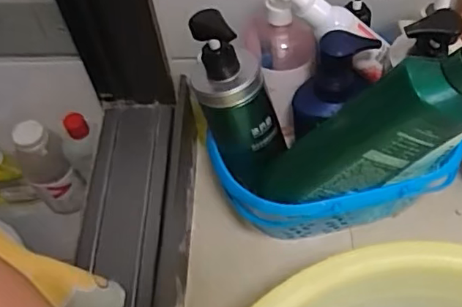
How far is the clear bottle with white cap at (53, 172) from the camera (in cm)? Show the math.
Endpoints: (21, 122), (74, 213)
Actual size: about 14.5 cm
Size in pixels = sqrt((74 - 21)^2 + (213 - 122)^2) = 105 px
Focal length: about 560 px
Distance from the camera = focal length * actual size / size in pixels = 560 * 14.5 / 105 = 77.3 cm
